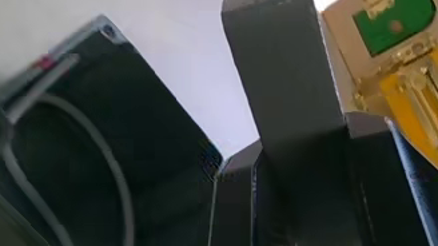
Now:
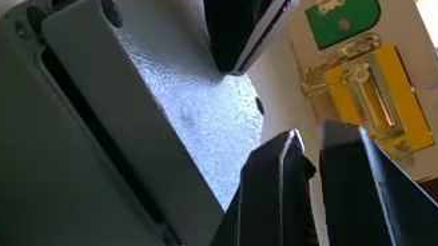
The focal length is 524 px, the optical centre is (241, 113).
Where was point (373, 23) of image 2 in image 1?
[428, 22]
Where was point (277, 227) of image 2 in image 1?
on the gripper
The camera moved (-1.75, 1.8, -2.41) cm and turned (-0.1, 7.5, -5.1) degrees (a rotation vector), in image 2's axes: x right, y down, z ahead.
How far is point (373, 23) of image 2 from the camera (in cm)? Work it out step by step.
Same point in image 1: (428, 22)
Lens distortion: small
Without the rotation = (428, 22) rotated by (0.1, -7.5, 5.1) degrees = (361, 38)
Shift in y = 38 - 23 = 15 px
Pixels from centre = 38 - 113 = -75 px
Depth = (focal length * move down - pixels from centre * move ahead) / shift = (524 * 1.8 - (-75) * (-2.41)) / 15 = (943.2 - 180.75) / 15 = 762.45 / 15 = 50.8 cm
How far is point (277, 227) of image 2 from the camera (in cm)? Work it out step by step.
Same point in image 1: it moves with the camera, so can't triangulate
Depth by eye ~ 7.1 cm
